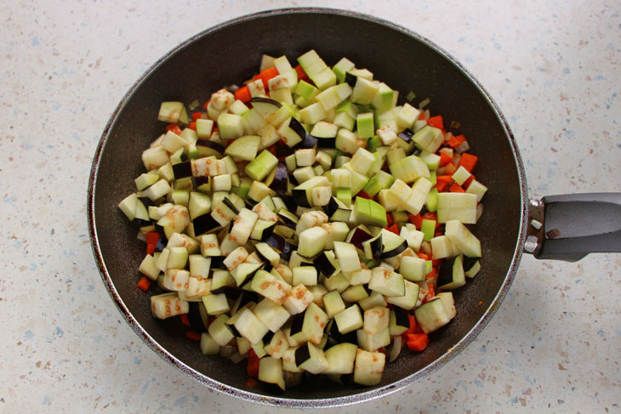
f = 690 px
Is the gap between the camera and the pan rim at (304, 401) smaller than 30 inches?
Yes.
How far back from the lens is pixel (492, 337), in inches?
Looks like 20.1 inches.
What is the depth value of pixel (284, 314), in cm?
About 44.3 centimetres from the camera.
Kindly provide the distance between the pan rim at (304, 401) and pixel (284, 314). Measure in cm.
5.6 centimetres or so.
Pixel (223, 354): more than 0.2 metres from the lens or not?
Yes.
